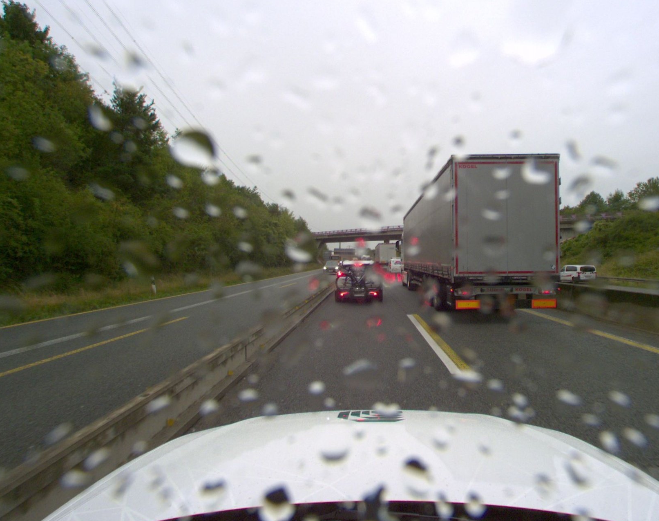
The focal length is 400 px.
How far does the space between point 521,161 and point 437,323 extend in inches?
164

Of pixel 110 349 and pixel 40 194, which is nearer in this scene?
pixel 110 349

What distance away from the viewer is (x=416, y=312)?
37.4ft

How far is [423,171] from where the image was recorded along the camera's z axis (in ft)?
29.8

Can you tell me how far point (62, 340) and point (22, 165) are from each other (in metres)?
13.1

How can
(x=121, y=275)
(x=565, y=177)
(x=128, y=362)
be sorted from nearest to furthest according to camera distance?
(x=128, y=362), (x=565, y=177), (x=121, y=275)

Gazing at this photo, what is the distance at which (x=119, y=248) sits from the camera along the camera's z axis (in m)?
22.1

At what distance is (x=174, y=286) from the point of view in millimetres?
22040

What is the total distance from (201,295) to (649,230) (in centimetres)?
5203

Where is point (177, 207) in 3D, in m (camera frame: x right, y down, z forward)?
(-12.46, -4.33, 34.43)

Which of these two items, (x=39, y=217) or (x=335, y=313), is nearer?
(x=335, y=313)

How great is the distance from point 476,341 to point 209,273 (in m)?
28.5

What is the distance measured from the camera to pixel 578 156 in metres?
8.43

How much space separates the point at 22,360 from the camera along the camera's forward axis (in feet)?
22.3

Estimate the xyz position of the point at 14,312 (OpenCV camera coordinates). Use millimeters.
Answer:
(-8602, 1416, 11786)

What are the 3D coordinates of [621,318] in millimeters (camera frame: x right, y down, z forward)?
(6829, 1330, 8649)

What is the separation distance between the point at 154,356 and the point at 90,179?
80.7 ft

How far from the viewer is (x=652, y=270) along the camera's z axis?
3612 centimetres

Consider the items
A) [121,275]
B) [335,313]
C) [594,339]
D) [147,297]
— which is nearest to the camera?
[594,339]

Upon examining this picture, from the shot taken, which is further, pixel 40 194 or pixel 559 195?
pixel 40 194

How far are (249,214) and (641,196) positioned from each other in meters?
66.7

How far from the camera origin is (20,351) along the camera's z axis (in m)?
7.44

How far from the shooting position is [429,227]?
9.10 m
